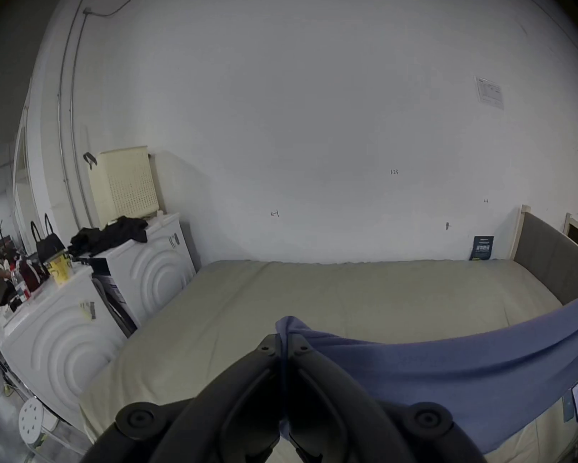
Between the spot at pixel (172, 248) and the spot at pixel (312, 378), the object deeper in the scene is the spot at pixel (172, 248).
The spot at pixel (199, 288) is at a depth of 94.4 cm.
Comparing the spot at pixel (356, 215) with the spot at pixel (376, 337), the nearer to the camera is the spot at pixel (376, 337).
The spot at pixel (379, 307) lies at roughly 69.7 cm from the camera.
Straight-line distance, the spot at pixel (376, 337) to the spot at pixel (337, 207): 66.7 cm.
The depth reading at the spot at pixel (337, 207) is 104.0 cm.
